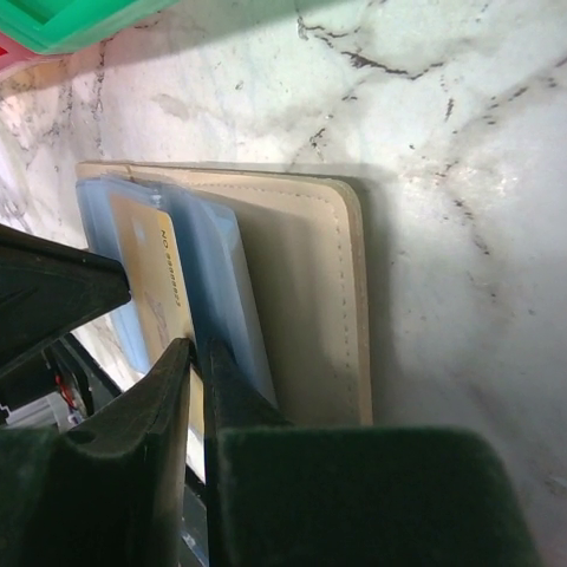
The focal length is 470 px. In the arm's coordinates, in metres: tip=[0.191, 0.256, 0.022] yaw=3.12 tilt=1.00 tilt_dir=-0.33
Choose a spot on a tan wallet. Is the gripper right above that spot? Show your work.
Tan wallet: at (301, 229)
Going straight down, the gripper lands at: (224, 335)
Gap right in the picture ≈ 0.034 m
Gap up in the picture ≈ 0.056 m
Picture right, in the arm's axes = (cos(yaw), sin(yaw)) = (cos(3.12), sin(3.12)) = (-1.000, 0.022)
Picture up, in the arm's axes = (-sin(yaw), cos(yaw)) = (-0.022, -1.000)
Move = gap right × picture right + gap up × picture up = 0.034 × (-1.000, 0.022) + 0.056 × (-0.022, -1.000) = (-0.035, -0.055) m
Goal = tip + move = (0.191, 0.256) + (-0.035, -0.055) = (0.156, 0.201) m
Length of the move = √((-0.035)² + (-0.055)²) = 0.065 m
Lined up (within 0.02 m)? 0.065 ≥ 0.02, so no
